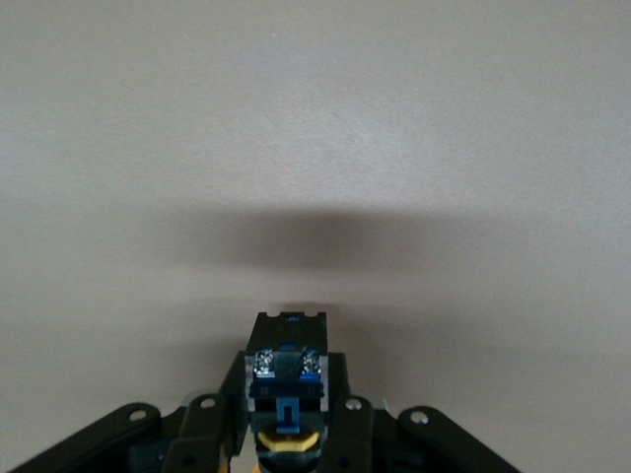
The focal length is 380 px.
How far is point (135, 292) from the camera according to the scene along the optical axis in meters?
0.196

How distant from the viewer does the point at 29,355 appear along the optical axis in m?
0.203

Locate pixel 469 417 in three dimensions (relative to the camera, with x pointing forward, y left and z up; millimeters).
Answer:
(194, -78, -92)

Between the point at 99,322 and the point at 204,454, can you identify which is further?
the point at 99,322

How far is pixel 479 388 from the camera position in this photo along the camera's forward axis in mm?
192

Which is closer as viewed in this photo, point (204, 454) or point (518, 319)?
point (204, 454)

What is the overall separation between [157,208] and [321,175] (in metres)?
0.084

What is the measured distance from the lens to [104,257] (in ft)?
0.638

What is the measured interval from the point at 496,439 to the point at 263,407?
0.131 metres

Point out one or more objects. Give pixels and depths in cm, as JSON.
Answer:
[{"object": "tiny push button", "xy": [286, 403], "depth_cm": 13.8}]

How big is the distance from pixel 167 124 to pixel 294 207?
74 millimetres

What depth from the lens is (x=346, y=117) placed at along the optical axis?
0.180 metres

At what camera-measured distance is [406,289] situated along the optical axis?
0.617ft

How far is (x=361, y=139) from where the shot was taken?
18.1 centimetres

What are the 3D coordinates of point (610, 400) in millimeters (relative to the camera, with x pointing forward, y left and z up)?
(189, -147, -81)

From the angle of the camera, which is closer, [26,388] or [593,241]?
[593,241]

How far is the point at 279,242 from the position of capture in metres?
0.189

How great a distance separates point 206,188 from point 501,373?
17.4 centimetres
